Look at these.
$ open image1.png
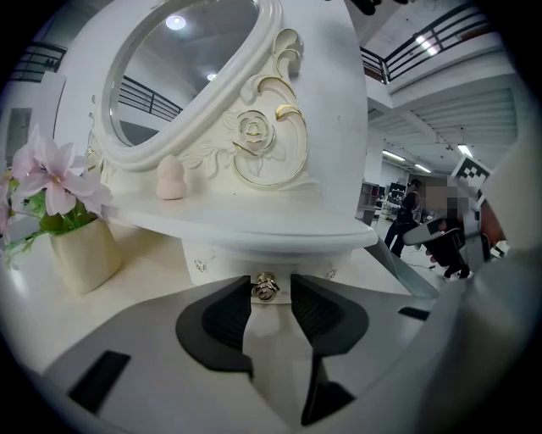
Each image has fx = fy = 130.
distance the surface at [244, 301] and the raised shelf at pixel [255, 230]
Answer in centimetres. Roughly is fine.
Approx. 6 cm.
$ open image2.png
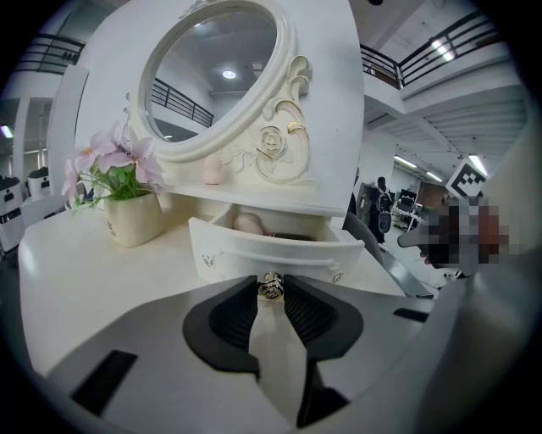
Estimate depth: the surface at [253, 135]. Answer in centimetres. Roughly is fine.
Approx. 25 cm.
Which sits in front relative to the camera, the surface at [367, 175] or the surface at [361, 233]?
The surface at [361, 233].
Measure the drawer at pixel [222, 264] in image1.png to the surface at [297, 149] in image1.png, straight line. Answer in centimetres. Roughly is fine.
Approx. 18 cm.
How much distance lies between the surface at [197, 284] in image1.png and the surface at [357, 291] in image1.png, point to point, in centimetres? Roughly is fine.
Approx. 16 cm.
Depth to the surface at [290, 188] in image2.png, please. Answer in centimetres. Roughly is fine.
Approx. 28 cm.
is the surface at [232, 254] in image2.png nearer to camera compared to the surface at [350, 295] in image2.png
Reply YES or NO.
NO.
